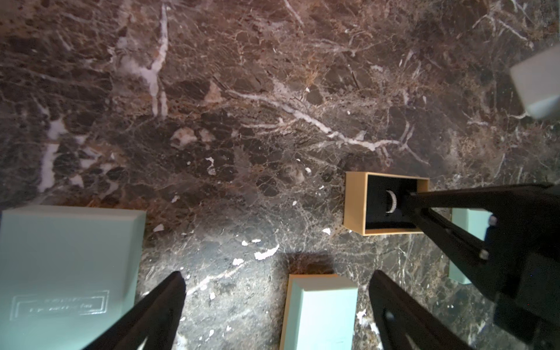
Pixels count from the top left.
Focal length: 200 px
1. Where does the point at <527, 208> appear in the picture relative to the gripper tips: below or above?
Above.
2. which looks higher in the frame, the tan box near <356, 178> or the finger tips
The tan box near <356, 178>.
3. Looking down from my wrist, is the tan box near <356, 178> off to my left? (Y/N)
N
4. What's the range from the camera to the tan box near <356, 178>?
17.4 cm.
